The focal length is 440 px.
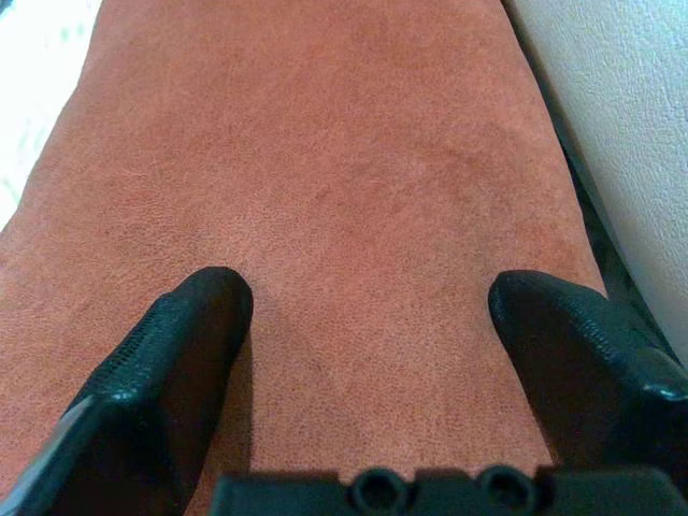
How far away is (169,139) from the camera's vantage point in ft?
0.447

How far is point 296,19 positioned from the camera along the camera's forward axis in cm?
16.0

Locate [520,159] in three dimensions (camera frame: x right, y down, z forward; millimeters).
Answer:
(57, -31, 138)

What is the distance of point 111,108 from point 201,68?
0.033 meters

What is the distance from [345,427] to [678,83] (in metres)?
0.146

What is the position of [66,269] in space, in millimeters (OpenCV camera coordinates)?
(-72, 3, 112)

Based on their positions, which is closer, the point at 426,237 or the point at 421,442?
the point at 421,442

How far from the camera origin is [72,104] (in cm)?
15.2

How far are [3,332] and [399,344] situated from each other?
9.6 centimetres

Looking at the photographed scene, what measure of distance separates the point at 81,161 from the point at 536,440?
0.147 metres

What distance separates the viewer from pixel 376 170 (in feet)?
0.426

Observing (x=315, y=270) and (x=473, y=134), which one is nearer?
(x=315, y=270)

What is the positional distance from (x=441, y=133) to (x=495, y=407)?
0.279 ft

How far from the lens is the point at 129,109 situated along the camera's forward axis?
14.4 cm

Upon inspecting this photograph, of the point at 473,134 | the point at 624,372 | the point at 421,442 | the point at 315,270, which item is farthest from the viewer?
the point at 473,134

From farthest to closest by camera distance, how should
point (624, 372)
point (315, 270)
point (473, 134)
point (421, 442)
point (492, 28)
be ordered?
1. point (492, 28)
2. point (473, 134)
3. point (315, 270)
4. point (421, 442)
5. point (624, 372)

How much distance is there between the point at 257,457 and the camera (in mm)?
88

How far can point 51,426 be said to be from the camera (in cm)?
9.2

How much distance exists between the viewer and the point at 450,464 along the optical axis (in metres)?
0.087

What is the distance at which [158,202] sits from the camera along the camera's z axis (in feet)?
0.410

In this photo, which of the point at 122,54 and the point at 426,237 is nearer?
the point at 426,237

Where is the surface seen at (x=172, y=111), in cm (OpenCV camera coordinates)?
(-5.6, -4.8, 14.2)

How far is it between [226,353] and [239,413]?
0.050 ft
